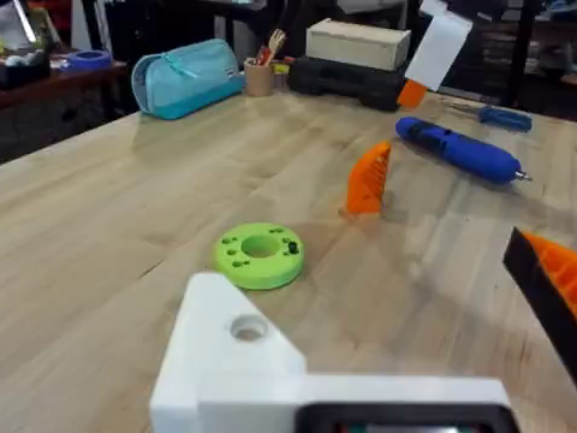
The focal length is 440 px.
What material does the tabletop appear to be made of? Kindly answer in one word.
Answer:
Wood
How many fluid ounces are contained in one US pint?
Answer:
One US pint contains 16 US fluid ounces.
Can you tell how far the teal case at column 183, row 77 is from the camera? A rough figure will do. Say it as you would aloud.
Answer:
seventy-four centimetres
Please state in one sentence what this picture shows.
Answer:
The picture shows a work table holding several tools and containers, viewed from behind parts of a gripper.
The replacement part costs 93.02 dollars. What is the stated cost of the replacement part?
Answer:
The replacement part costs 93.02 dollars.
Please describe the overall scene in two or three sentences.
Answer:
A light-coloured table holds a green ring-shaped part with holes, a blue power tool and a zippered pouch, with a small cup and stacked cases towards the rear. White and orange parts, apparently belonging to a gripper, extend into the view. The background is a darker, cluttered workspace.
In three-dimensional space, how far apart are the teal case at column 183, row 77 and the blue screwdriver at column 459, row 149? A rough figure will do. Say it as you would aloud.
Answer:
forty-six centimetres
